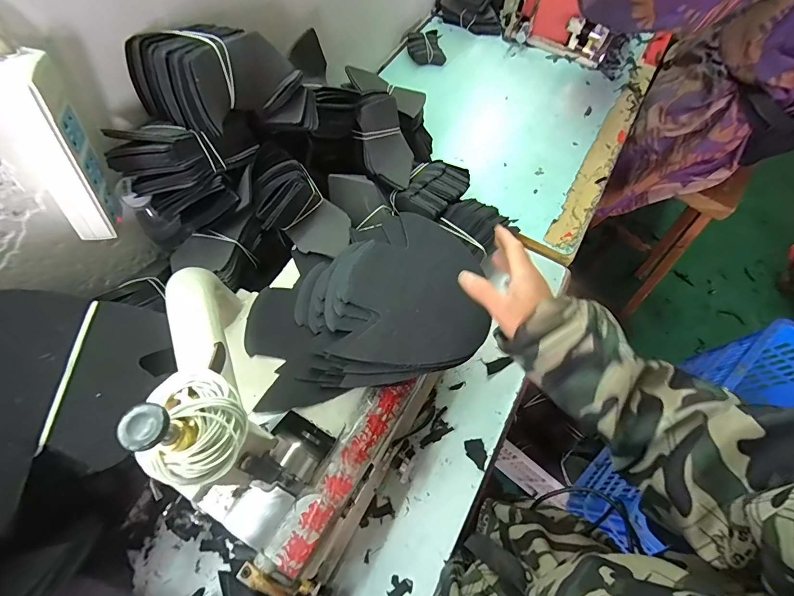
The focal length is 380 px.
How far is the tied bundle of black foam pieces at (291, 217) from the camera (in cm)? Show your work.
Edges: (263, 174), (338, 255)
Physical size ≈ 14.0 cm
Size in the image = √((338 - 263)² + (255 - 174)²) = 110 px
Depth = focal length · physical size / size in the image = 380 · 14.0 / 110 = 48.4 cm
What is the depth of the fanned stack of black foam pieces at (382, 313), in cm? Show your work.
Edges: (244, 339), (483, 273)
Physical size ≈ 28.9 cm
Size in the image = √((483 - 244)² + (339 - 273)²) = 248 px
Depth = focal length · physical size / size in the image = 380 · 28.9 / 248 = 44.3 cm
